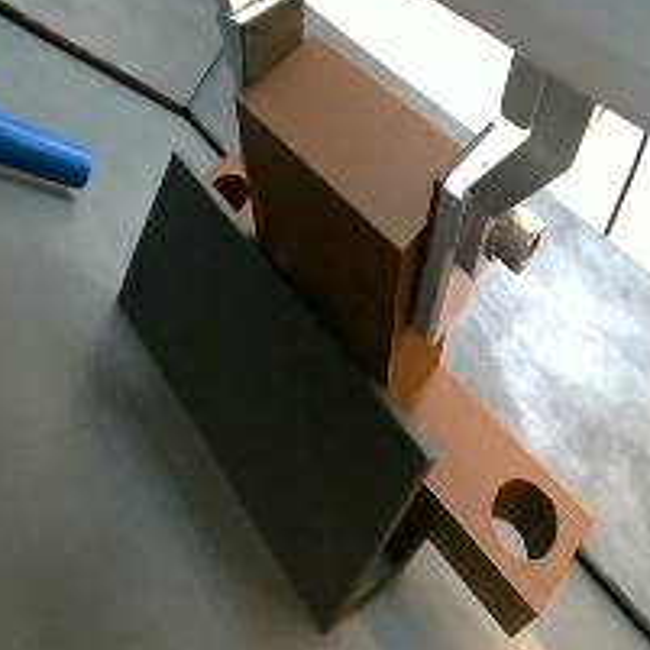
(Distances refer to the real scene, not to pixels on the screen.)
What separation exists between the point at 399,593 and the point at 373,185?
10.7 centimetres

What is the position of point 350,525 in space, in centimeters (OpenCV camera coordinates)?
(0.7, 4.0, 13.5)

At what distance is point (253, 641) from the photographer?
0.397ft

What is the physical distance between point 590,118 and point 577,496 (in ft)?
0.946

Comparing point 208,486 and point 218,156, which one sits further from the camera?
point 218,156

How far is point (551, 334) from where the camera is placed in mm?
383

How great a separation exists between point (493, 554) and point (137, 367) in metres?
0.122

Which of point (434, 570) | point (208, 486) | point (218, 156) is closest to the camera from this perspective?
point (208, 486)

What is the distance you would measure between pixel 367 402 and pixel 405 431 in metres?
0.012

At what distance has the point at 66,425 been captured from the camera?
0.428ft

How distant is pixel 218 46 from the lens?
21.51 inches

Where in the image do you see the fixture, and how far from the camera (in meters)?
(273, 392), 0.150 meters

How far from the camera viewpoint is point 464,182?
0.104 metres

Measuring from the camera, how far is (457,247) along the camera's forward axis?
0.110 metres

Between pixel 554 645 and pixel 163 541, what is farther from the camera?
pixel 554 645

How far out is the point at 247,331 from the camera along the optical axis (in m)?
0.157

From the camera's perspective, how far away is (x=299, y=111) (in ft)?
0.437

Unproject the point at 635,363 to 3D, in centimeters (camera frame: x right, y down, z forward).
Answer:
(22.6, 2.1, 37.1)
